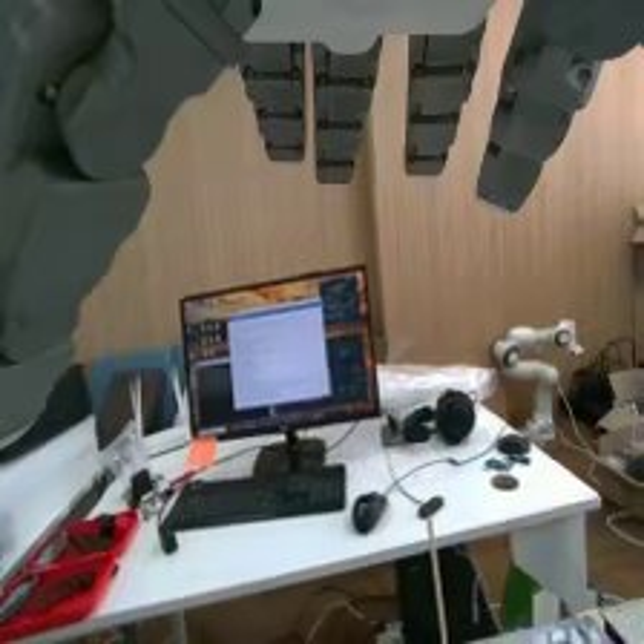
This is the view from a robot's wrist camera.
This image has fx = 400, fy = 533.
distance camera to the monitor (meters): 1.096
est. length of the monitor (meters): 0.525
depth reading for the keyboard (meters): 0.961
